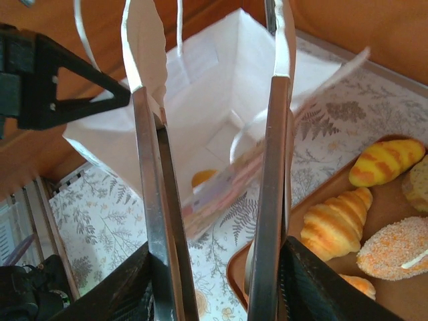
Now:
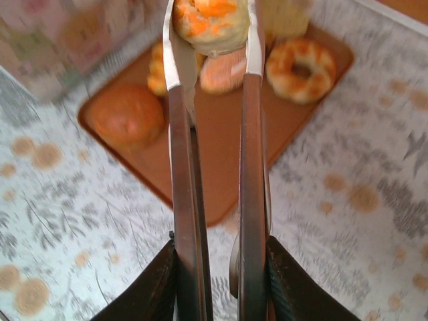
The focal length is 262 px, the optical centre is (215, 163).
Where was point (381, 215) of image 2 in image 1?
out of view
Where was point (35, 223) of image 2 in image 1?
out of view
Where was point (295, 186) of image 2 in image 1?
out of view
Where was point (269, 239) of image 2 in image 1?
on the gripper
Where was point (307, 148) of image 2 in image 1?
out of view
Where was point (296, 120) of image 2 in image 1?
out of view
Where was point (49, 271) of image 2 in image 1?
out of view
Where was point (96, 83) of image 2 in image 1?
[244, 234]
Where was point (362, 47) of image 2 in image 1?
out of view
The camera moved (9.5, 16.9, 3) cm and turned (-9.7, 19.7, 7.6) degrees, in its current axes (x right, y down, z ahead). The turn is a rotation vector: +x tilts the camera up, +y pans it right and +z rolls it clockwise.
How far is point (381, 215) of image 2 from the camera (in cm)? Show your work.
Match in image 1: out of view, so can't triangulate
Depth by eye ≈ 34.0 cm
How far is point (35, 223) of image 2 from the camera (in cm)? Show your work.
Match in image 1: out of view, so can't triangulate
Depth by eye ≈ 33.6 cm
